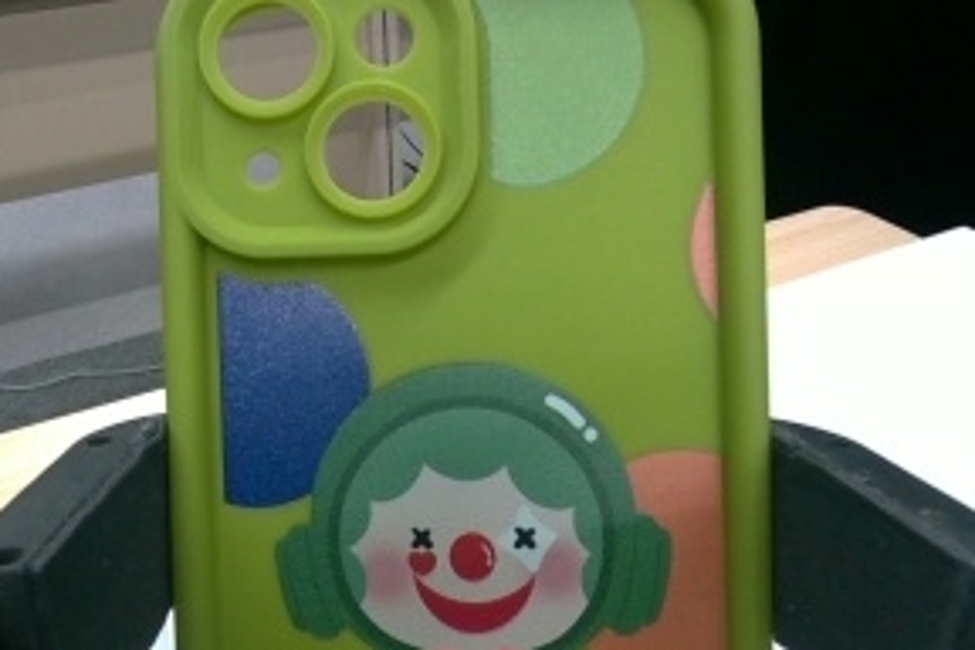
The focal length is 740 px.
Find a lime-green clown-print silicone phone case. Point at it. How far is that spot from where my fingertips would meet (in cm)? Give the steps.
Where the fingertips would meet: pixel (458, 456), depth ≈ 11.4 cm
Lime-green clown-print silicone phone case: pixel (462, 221), depth ≈ 8.5 cm
Forward = object depth - fingertip depth = 8.5 - 11.4 = -2.9 cm
Right of the fingertips ≈ -0.2 cm
Down from the fingertips ≈ -2.9 cm
Distance = sqrt(forward^2 + right^2 + down^2) = sqrt((-2.9)^2 + (-0.2)^2 + (-2.9)^2) = 4.1 cm
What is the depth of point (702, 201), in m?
0.08
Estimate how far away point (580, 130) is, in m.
0.08
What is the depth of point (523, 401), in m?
0.08
